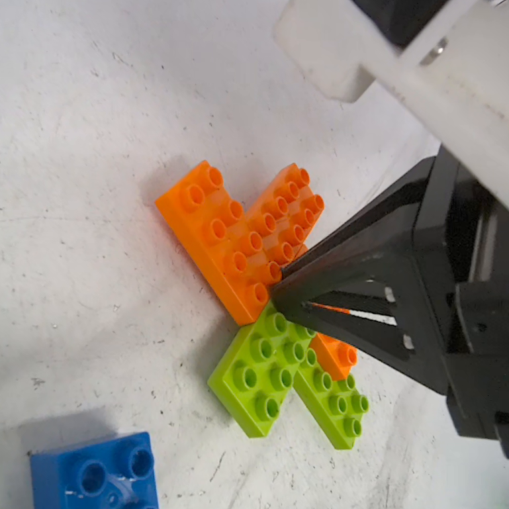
- From the camera's view, to catch the lime-green brick at (250, 382) before it topples sideways into the blue brick at (95, 479), put the support on its right or left side?
- left
- After turning this image a quarter turn counterclockwise, is the blue brick at (95, 479) above or below the lime-green brick at (250, 382)?
- below
- Which of the lime-green brick at (250, 382) or the blue brick at (95, 479) could a straight wire from the camera reach using the shorter length?
- the blue brick
